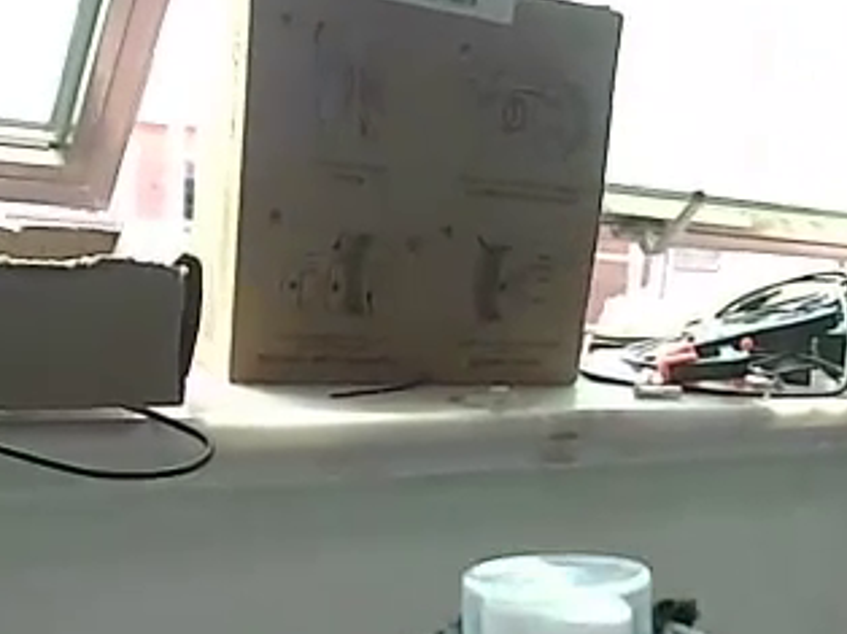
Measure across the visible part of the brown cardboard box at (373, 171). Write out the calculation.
Actual size ≈ 18.5 cm
Edges: (203, 149), (598, 201)
Size in pixels = √((598 - 203)² + (201 - 149)²) = 398 px
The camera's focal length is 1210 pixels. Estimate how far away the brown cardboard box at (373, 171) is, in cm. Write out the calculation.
Distance from the camera = focal length × actual size / size in pixels = 1210 × 18.5 / 398 = 56.2 cm
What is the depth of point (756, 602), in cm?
67.8
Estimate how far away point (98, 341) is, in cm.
38.8
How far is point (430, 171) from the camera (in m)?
0.539
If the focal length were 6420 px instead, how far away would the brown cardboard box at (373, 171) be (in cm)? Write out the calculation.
Distance from the camera = focal length × actual size / size in pixels = 6420 × 18.5 / 398 = 298.4 cm
